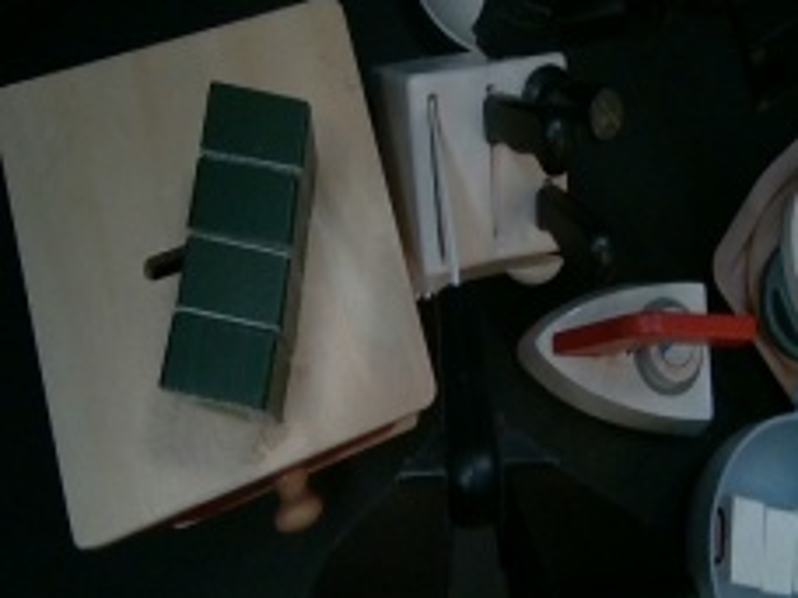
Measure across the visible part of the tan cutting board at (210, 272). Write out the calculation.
Actual size ≈ 14.0 cm
Opposite edges: (32, 317), (392, 227)
Apparent size = √((392 − 32)² + (317 − 227)²) = 371 px
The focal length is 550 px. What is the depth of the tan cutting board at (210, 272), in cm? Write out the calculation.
Distance = focal length × actual size / apparent size = 550 × 14.0 / 371 = 20.8 cm
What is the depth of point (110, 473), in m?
0.205
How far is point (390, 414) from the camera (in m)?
0.223
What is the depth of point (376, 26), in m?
0.353
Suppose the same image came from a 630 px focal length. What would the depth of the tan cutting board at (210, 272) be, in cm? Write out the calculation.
Distance = focal length × actual size / apparent size = 630 × 14.0 / 371 = 23.8 cm
